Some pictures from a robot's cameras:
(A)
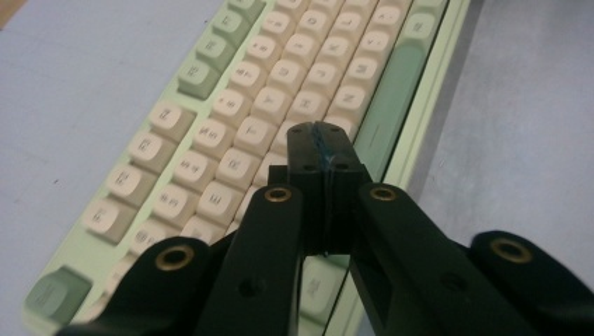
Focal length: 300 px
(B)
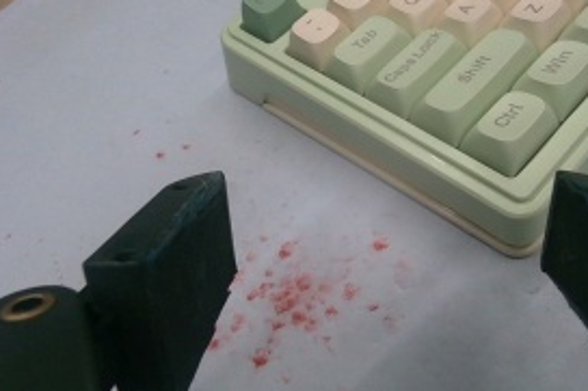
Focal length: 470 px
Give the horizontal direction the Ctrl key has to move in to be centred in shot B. left
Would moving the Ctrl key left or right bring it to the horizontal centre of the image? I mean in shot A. right
